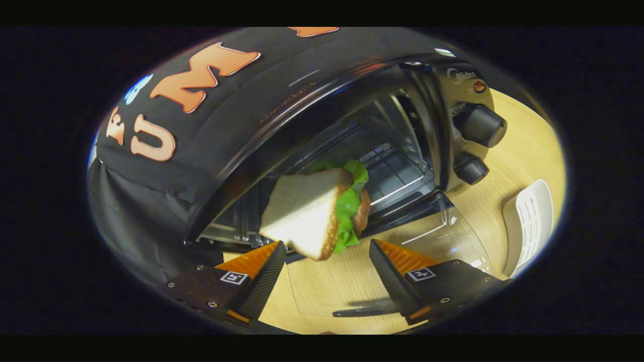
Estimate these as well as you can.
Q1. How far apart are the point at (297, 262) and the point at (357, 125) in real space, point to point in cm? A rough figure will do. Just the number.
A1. 30

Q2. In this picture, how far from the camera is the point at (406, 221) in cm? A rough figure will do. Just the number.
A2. 18

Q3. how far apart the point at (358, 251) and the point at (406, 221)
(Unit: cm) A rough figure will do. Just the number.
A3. 8

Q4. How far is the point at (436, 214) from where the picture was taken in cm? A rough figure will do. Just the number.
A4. 16

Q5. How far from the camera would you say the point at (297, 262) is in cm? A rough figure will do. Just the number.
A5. 27

